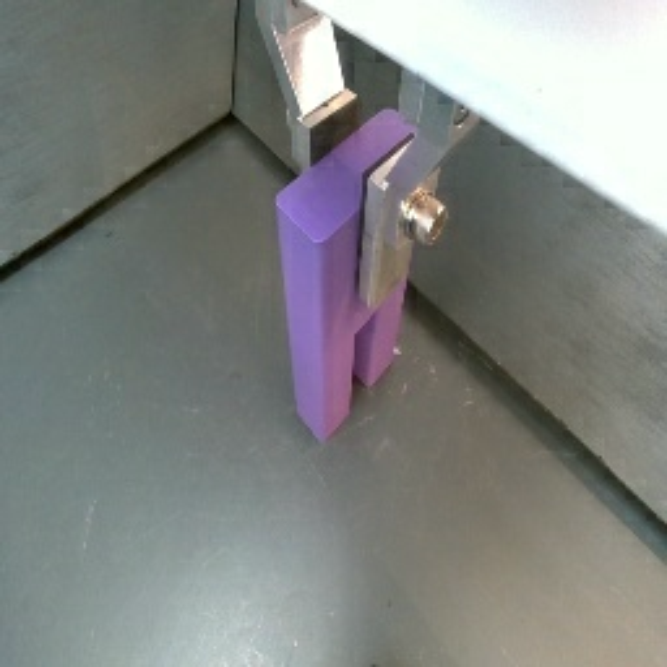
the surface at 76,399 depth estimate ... 20.4cm
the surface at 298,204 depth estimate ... 13.2cm
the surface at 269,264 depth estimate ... 24.3cm
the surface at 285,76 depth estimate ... 13.2cm
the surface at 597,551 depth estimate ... 17.3cm
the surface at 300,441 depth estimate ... 19.5cm
